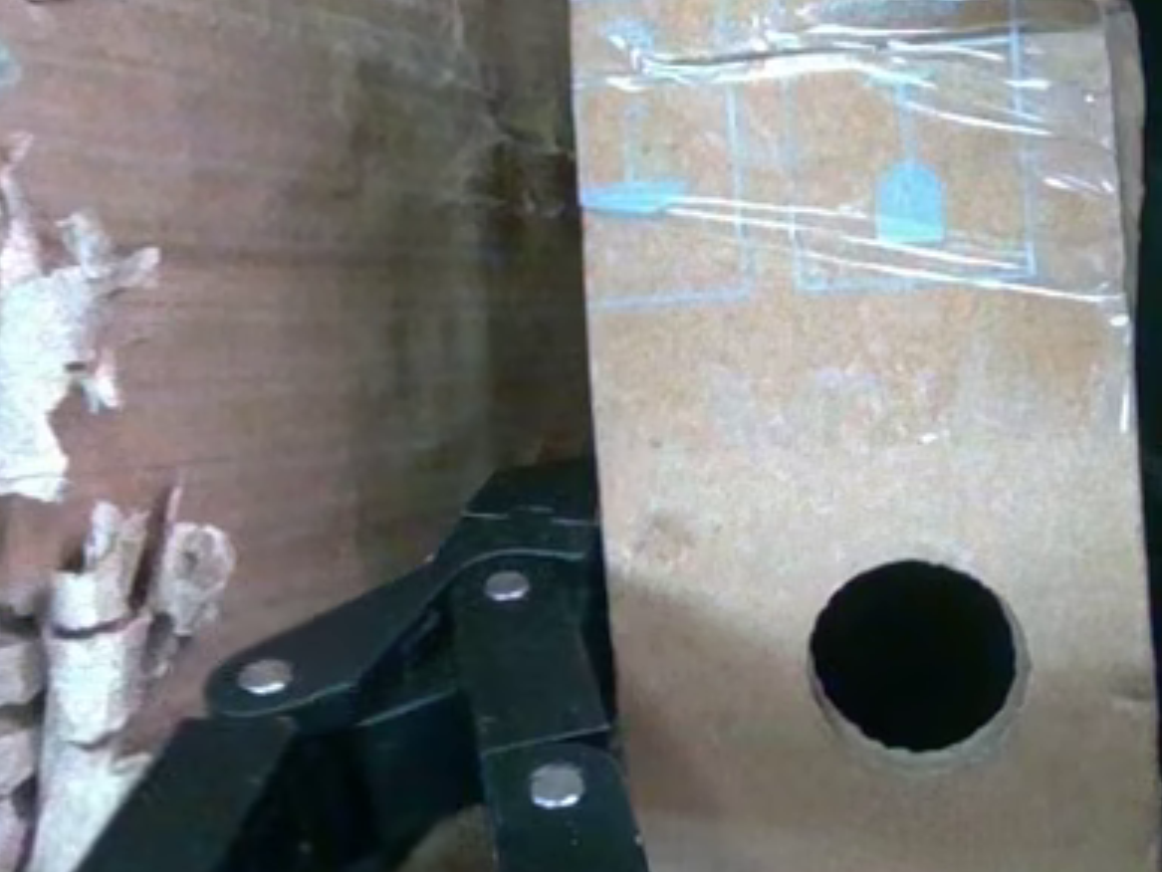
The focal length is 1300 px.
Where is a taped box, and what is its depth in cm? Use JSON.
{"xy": [849, 177], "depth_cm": 12.6}
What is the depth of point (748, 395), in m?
0.13
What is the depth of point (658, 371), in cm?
13.0
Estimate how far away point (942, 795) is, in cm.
12.6
